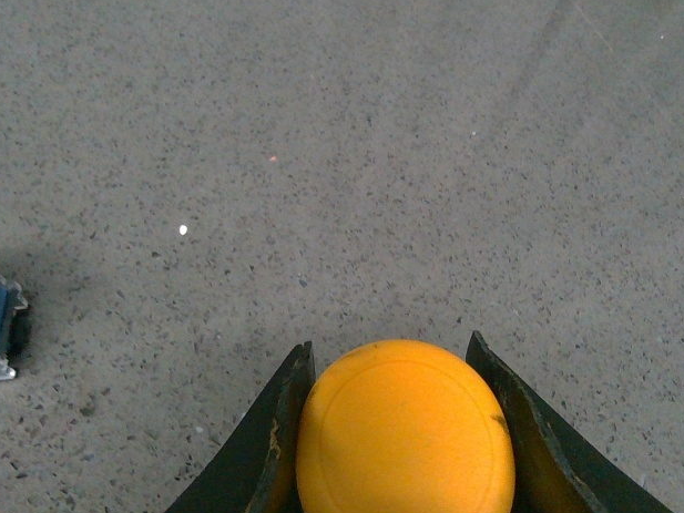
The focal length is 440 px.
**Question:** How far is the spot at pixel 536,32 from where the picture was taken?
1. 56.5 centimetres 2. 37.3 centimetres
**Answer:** 2

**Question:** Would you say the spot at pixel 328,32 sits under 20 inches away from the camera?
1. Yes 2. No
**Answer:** 1

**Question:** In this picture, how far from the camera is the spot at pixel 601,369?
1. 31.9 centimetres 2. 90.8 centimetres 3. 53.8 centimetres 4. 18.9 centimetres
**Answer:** 4

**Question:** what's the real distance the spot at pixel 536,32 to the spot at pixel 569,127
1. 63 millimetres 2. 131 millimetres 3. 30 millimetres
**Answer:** 2

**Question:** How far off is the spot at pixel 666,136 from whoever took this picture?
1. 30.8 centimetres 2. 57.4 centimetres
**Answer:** 1

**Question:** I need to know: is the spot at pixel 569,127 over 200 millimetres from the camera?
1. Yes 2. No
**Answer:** 1

